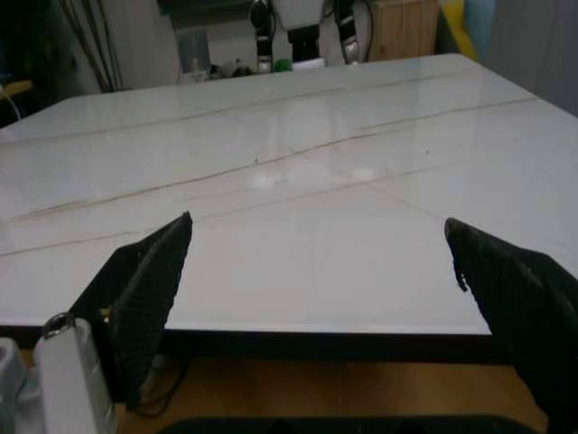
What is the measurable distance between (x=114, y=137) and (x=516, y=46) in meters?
1.617

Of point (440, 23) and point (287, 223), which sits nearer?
point (287, 223)

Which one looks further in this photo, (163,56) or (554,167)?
(163,56)

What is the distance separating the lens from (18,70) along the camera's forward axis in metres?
2.150

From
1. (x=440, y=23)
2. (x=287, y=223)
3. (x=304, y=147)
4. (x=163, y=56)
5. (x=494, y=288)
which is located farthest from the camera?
(x=163, y=56)

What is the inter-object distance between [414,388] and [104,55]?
2884mm

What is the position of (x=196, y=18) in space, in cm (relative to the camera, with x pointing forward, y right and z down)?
(236.9, -74.2, -121.1)

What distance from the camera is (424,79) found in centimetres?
68.1

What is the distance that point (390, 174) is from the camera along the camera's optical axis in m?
0.385

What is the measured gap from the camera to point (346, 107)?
23.73 inches

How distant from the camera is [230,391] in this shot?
3.548ft

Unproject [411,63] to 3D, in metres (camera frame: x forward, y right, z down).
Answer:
(0.800, 0.343, -0.315)

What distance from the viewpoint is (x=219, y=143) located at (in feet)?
1.765

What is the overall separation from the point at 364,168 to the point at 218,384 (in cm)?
95.5

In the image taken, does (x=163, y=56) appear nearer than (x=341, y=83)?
No

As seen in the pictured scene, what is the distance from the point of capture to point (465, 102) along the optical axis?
54.5 cm

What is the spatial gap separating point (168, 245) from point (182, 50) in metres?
2.128

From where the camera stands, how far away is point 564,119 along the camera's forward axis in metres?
0.441

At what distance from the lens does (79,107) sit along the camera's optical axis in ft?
2.984

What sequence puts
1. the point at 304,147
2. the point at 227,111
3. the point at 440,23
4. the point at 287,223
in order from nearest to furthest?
the point at 287,223
the point at 304,147
the point at 227,111
the point at 440,23

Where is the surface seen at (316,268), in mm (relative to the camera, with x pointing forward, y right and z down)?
(274, 28, 37)

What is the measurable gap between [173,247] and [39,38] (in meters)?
3.147

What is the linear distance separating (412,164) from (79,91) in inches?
127.73
